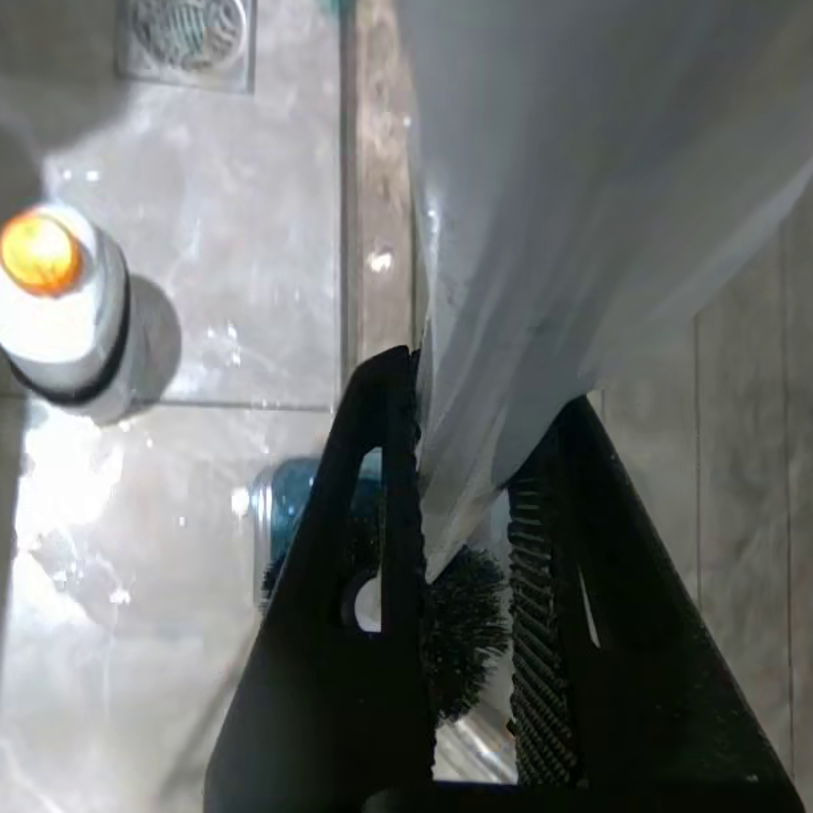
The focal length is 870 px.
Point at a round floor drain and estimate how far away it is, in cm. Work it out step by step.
Pixel: (187, 12)
Edges: (131, 23), (244, 23)
Size in pixels = 244 - 131 = 113 px
Physical size ≈ 8.4 cm
Distance = focal length * physical size / size in pixels = 870 * 8.4 / 113 = 64.7 cm
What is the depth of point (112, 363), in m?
0.45
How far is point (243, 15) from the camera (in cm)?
65.8
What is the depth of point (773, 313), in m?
0.72
